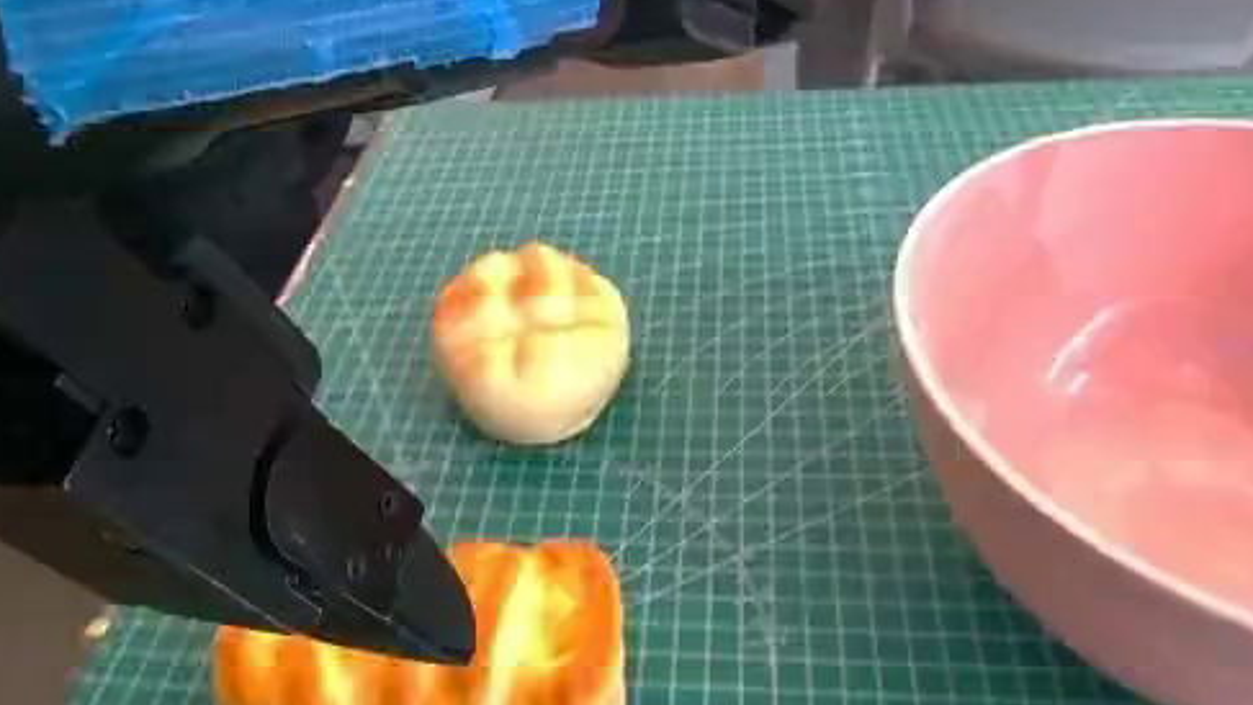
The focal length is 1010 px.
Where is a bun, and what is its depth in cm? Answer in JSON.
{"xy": [528, 340], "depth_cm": 35.2}
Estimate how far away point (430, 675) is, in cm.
25.1
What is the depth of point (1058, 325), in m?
0.333
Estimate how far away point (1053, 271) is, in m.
0.328
